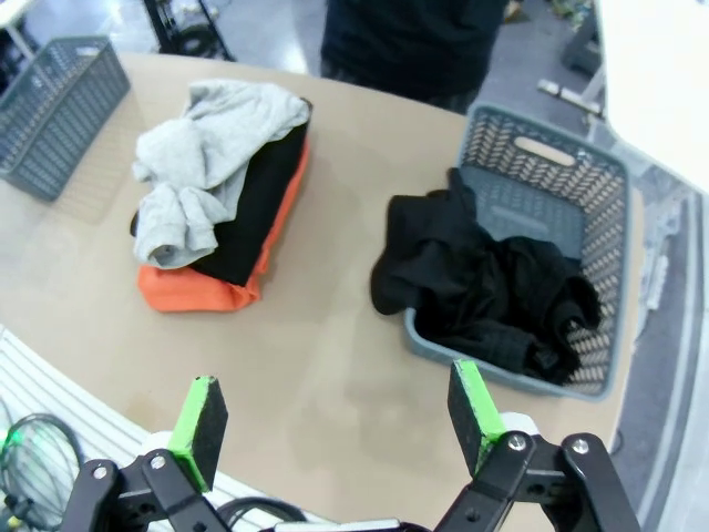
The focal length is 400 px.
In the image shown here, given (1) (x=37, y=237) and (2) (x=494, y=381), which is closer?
(2) (x=494, y=381)

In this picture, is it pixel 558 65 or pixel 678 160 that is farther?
pixel 558 65

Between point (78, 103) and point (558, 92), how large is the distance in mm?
2016

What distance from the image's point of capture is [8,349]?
0.623 metres

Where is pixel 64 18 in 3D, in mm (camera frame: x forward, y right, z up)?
(2119, -2323, 2086)

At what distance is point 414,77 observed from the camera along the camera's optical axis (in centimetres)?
70.8

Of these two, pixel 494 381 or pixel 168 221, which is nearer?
pixel 168 221

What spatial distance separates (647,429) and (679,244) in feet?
2.883

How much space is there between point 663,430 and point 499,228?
1443mm

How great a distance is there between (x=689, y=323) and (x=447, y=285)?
172.2 cm

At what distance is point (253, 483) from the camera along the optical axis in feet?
1.409

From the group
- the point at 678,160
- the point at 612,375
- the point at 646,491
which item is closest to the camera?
the point at 612,375

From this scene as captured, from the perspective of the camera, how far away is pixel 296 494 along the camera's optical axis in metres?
0.426

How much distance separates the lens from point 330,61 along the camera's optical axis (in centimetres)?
76.5

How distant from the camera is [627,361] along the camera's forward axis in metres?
0.461

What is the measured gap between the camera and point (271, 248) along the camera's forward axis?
51.8cm

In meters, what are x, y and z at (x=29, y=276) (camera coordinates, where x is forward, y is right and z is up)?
(0.516, -0.540, 0.002)

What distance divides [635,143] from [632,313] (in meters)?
0.336

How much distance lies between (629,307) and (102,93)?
36.45 inches

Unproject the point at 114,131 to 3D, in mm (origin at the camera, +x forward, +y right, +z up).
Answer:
(598, -426, 261)

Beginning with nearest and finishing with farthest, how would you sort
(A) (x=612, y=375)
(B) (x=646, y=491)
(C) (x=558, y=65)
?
(A) (x=612, y=375) → (B) (x=646, y=491) → (C) (x=558, y=65)

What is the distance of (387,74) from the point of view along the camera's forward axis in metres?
0.717

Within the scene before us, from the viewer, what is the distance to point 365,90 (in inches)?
23.75
